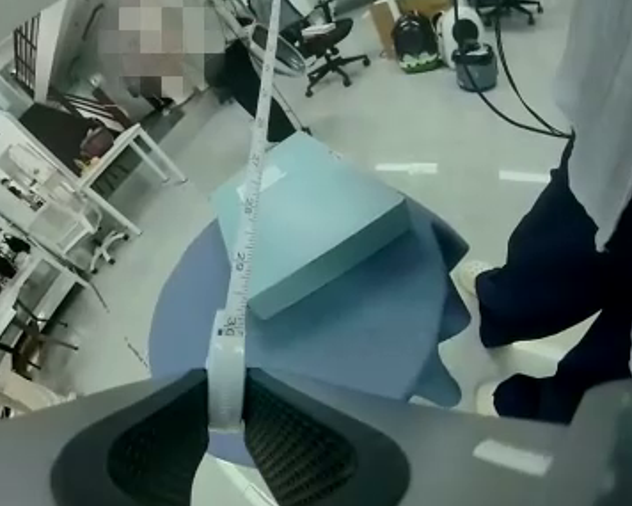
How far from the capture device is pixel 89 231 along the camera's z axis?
1689 mm

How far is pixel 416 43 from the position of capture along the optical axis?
1556 millimetres

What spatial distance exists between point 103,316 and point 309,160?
6.530 ft

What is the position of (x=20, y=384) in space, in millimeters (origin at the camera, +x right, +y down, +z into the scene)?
(-1736, 894, 896)

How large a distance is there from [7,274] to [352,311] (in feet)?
9.114

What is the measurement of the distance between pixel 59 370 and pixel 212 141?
269.0cm

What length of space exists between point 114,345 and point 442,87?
2.676 metres

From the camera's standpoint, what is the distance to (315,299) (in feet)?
1.190

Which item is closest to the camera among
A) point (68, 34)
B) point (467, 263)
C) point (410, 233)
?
point (410, 233)

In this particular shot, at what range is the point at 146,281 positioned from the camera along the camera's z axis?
1614mm

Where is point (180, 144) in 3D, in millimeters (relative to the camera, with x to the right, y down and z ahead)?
(-1698, -1455, 3027)

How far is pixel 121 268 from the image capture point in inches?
71.83

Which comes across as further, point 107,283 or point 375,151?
point 107,283

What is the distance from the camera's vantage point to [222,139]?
2.527m

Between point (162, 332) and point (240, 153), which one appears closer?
point (162, 332)

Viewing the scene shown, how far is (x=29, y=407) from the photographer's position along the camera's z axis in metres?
0.883

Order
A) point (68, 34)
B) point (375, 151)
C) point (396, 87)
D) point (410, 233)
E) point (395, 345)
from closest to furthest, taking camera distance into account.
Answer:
1. point (395, 345)
2. point (410, 233)
3. point (375, 151)
4. point (396, 87)
5. point (68, 34)

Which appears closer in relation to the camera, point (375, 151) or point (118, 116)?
point (375, 151)

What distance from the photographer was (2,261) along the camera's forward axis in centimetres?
123.3

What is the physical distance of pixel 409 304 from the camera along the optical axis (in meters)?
0.319

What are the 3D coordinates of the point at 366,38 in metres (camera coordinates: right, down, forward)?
(0.695, -2.238, 2.516)

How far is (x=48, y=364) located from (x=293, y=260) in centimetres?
258.2

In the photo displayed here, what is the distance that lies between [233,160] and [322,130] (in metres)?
0.816
